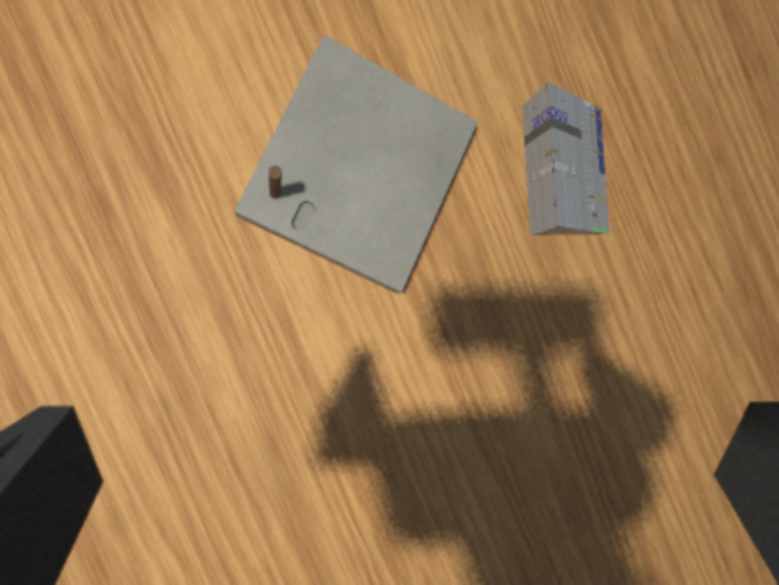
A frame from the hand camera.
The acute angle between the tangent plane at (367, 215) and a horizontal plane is 0 deg.
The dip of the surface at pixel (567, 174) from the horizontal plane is 31 deg.
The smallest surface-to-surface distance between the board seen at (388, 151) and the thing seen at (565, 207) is 3.9 cm.
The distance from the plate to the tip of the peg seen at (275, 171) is 4.4 cm.
